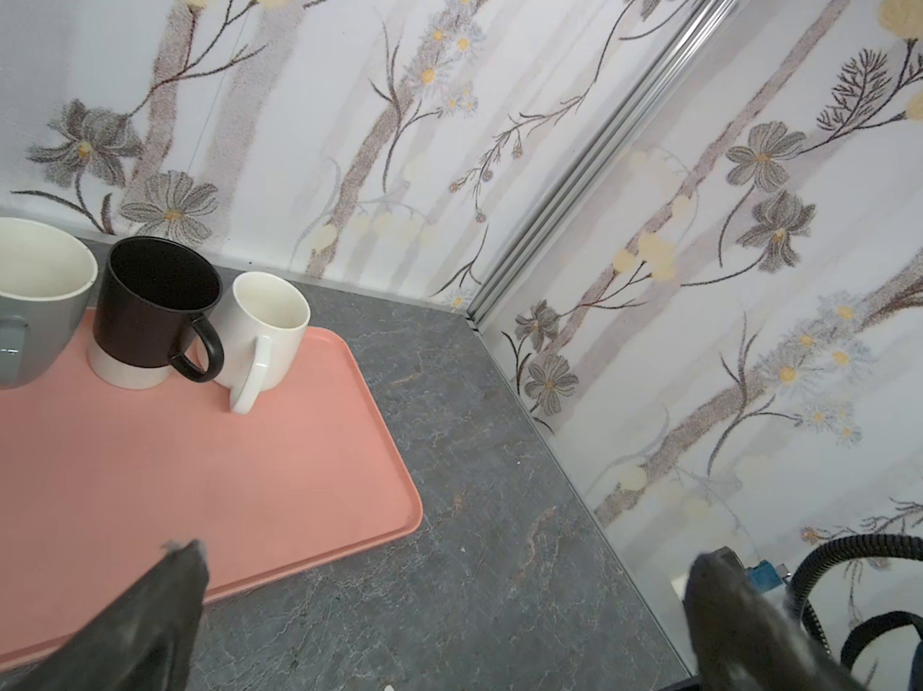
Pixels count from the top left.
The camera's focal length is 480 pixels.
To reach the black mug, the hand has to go left.
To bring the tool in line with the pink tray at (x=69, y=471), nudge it left.
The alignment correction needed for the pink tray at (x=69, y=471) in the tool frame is 10.6 inches to the left and 6.9 inches down.
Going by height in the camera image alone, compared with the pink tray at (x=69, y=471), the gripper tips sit lower.
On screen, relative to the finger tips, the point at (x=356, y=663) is lower.
